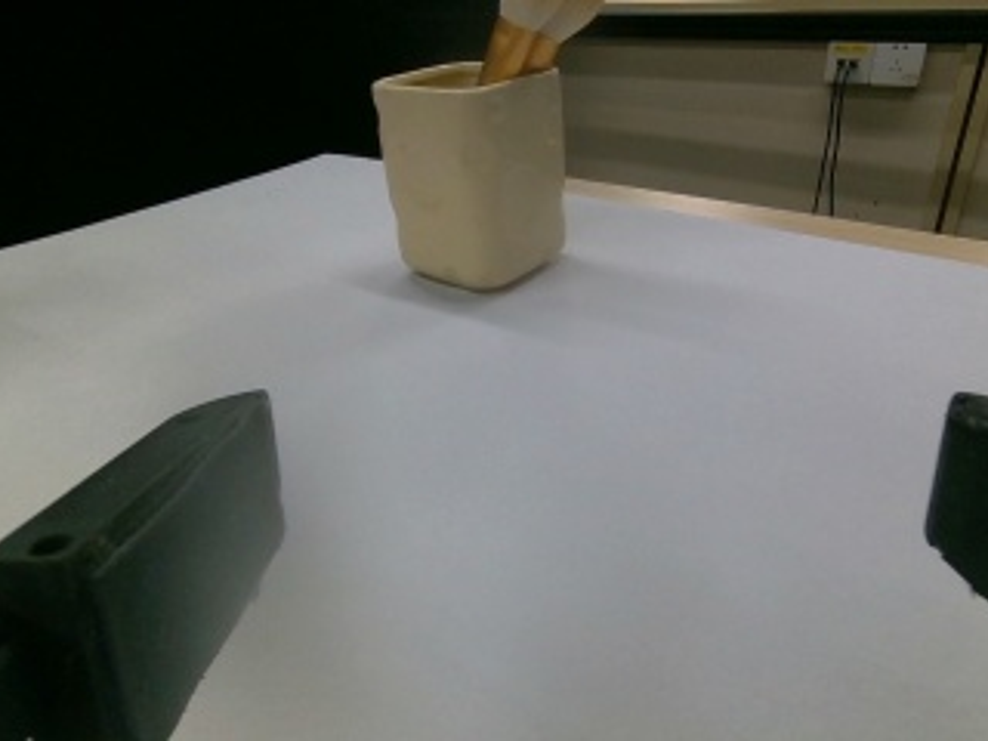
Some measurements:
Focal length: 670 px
Would the cream square cup at (473, 146) make it through a 5 cm-wide passage?
A: No B: Yes
A
Between the large makeup brush at (501, 66) and the cream square cup at (473, 146), how far is it?
A: 5 cm B: 20 cm C: 8 cm D: 13 cm
A
